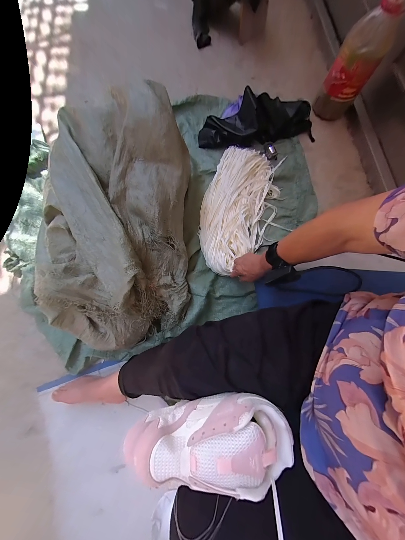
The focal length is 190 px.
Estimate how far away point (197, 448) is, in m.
0.243
